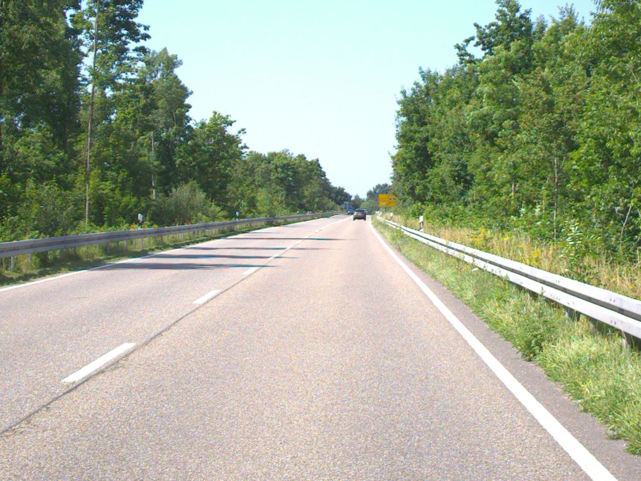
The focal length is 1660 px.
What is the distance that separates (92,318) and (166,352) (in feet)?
16.8

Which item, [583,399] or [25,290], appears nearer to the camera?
[583,399]

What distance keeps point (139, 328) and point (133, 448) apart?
9893 mm

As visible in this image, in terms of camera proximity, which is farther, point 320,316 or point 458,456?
point 320,316

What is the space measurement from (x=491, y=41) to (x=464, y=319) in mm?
46595

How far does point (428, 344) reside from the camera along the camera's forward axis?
18.5 m

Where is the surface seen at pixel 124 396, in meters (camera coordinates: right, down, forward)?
(-1.56, 1.23, 13.28)

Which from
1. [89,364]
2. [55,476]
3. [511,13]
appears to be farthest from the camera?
[511,13]

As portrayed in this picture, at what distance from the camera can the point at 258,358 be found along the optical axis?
16658 mm

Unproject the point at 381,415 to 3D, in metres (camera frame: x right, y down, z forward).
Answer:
(0.45, 1.29, 12.33)

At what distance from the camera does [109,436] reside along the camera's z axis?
11048 millimetres

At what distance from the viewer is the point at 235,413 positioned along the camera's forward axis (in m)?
12.3

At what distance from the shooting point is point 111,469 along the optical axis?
9.74 m

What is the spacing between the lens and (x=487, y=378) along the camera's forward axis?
49.0 ft

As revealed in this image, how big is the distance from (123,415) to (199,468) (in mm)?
2503

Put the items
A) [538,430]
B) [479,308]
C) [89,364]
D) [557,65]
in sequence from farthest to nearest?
[557,65], [479,308], [89,364], [538,430]

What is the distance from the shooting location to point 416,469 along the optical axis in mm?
9823

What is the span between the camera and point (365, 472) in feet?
31.5

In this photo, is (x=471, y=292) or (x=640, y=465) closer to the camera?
(x=640, y=465)

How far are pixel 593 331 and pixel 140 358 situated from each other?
14.8 feet

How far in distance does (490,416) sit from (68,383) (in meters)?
3.91

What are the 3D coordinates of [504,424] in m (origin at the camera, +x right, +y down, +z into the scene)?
(1.31, 1.29, 11.75)

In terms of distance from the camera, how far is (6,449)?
34.4 ft
